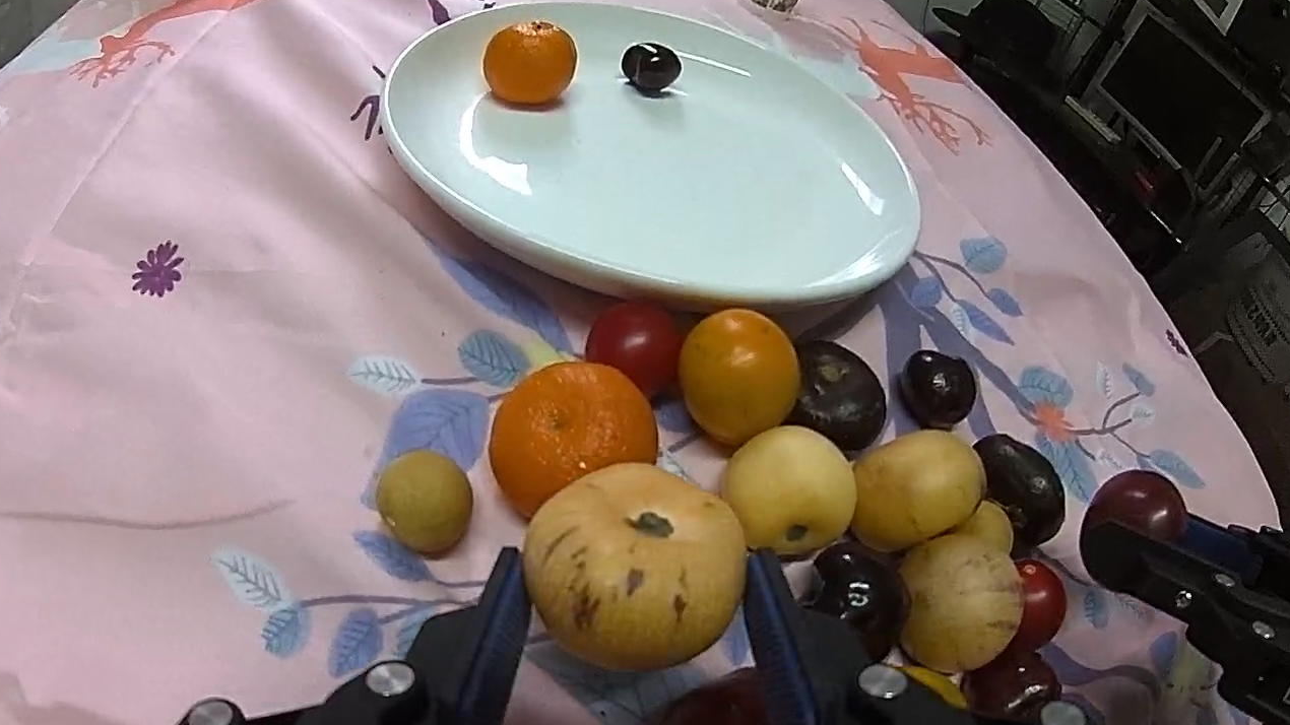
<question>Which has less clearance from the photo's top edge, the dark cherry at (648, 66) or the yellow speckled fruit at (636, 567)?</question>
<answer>the dark cherry</answer>
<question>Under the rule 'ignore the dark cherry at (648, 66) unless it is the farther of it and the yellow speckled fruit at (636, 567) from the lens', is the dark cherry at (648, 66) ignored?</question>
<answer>no</answer>
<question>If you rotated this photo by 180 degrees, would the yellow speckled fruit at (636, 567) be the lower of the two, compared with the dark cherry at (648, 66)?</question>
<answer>no</answer>
